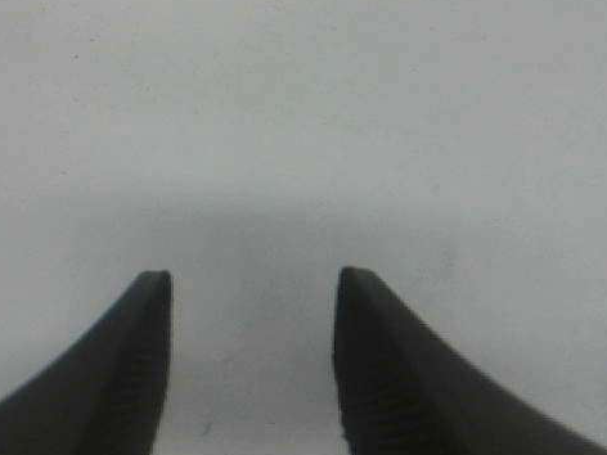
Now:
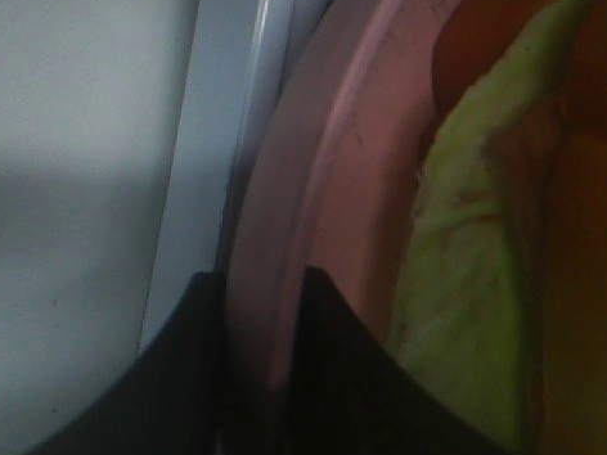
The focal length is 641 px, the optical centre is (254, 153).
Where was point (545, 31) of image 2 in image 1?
out of view
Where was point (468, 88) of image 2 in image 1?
out of view
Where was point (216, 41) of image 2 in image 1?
out of view
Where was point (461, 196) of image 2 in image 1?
out of view
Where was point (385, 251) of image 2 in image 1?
out of view
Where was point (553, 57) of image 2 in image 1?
out of view
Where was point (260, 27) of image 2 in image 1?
out of view
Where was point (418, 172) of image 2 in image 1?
out of view
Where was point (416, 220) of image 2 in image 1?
out of view
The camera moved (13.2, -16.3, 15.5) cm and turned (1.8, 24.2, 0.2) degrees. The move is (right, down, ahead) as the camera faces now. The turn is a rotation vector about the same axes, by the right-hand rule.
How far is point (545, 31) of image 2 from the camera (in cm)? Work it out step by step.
Same point in image 1: out of view, so can't triangulate
Depth ≈ 12.4 cm
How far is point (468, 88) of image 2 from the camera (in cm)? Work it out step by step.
Same point in image 1: out of view, so can't triangulate
Depth ≈ 12.7 cm
